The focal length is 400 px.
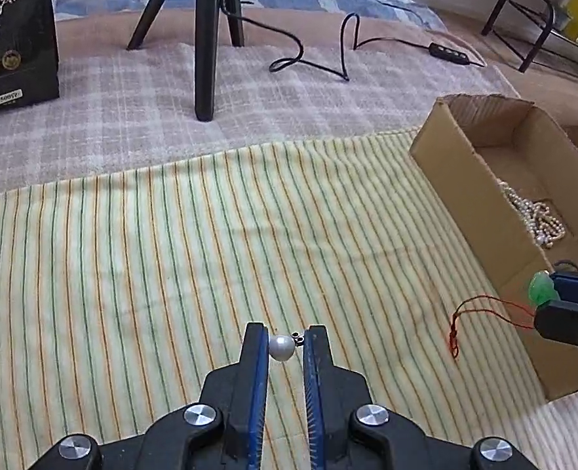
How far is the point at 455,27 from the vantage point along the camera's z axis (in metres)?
1.584

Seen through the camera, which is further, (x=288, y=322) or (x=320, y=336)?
(x=288, y=322)

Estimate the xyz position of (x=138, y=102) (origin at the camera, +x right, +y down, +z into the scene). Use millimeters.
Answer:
(-124, -110, 306)

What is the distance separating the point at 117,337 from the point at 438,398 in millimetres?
186

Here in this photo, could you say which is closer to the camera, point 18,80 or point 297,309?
point 297,309

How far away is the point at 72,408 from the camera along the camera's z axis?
16.6cm

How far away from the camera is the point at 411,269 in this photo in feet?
0.881

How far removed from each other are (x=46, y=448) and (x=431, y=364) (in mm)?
221

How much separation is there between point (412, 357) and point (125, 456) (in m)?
0.197

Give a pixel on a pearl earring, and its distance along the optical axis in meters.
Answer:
[282,347], 0.116 meters

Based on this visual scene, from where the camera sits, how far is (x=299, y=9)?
0.519 m

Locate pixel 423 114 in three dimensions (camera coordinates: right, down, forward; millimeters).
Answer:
(142, -127, 397)

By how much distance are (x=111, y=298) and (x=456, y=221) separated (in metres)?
0.256

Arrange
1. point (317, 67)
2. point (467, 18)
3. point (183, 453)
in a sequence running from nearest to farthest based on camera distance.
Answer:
point (183, 453) → point (317, 67) → point (467, 18)

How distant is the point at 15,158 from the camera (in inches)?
9.52

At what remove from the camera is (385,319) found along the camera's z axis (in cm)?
24.1

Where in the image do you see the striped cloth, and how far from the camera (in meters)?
(19, 319), 0.182 meters

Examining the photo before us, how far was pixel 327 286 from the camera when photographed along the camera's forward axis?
0.801 ft

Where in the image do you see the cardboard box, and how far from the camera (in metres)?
[524,240], 0.238 metres

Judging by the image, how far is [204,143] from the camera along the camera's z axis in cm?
29.2
